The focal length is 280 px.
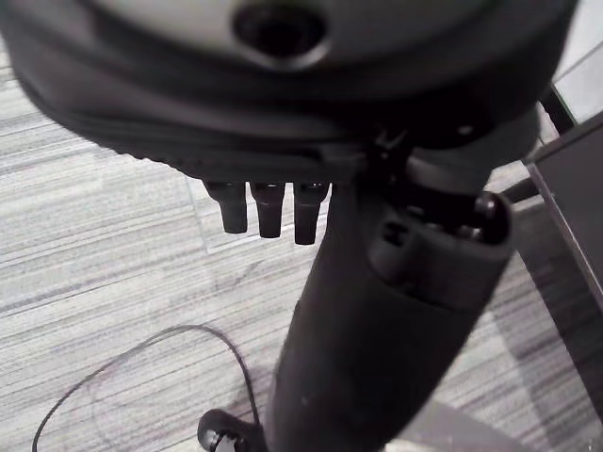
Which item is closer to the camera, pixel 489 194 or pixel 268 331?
pixel 489 194

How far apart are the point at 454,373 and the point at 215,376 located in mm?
494

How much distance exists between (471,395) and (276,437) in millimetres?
623

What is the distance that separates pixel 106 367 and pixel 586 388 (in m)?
1.017

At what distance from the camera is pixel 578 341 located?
0.621m

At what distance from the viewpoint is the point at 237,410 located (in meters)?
0.597

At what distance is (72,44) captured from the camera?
4.2cm

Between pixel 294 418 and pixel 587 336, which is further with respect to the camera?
pixel 587 336

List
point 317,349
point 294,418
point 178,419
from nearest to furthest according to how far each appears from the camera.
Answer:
point 317,349
point 294,418
point 178,419

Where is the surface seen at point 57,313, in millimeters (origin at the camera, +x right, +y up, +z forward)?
(-517, -164, 603)

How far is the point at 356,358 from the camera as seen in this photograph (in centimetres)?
7.4

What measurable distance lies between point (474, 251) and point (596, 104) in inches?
42.98

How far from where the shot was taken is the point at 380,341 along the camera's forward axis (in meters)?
0.067

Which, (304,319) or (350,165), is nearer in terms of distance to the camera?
(350,165)

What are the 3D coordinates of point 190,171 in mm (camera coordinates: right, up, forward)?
(-29, 17, 75)

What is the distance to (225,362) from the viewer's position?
61.6 centimetres

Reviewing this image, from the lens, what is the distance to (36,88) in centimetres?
5.1

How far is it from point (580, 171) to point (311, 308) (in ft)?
1.838

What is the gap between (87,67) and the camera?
0.044 metres

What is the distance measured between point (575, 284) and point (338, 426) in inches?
32.67

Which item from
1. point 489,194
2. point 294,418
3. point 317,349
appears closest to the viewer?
point 489,194

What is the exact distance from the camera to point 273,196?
0.127 metres

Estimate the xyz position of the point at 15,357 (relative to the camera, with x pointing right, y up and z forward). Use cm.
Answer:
(-57.5, -24.4, 56.3)
